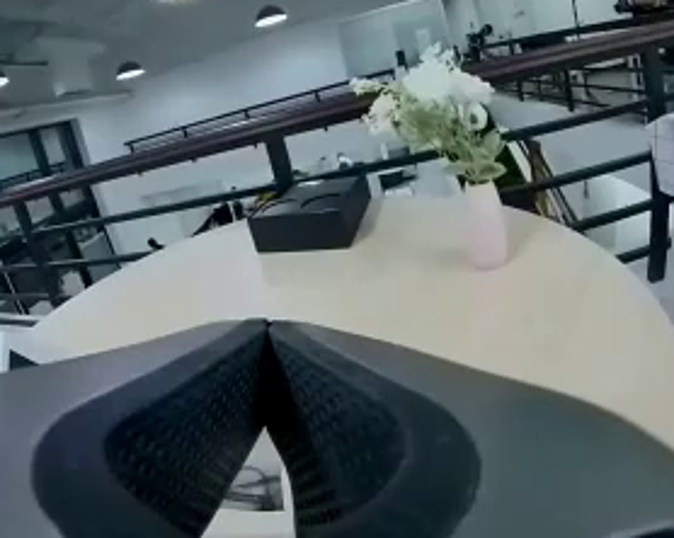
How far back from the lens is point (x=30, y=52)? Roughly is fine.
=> About 2.7 meters.
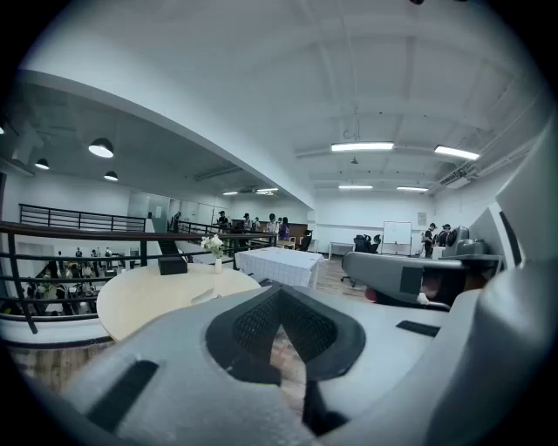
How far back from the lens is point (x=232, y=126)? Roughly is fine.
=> About 1.4 meters.
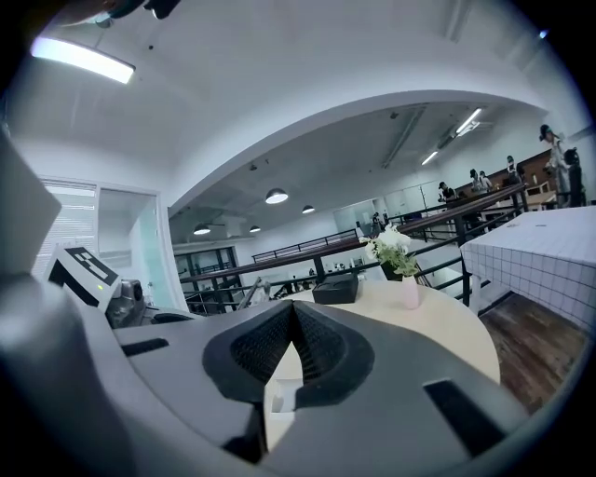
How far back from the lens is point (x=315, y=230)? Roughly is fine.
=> About 5.5 meters.
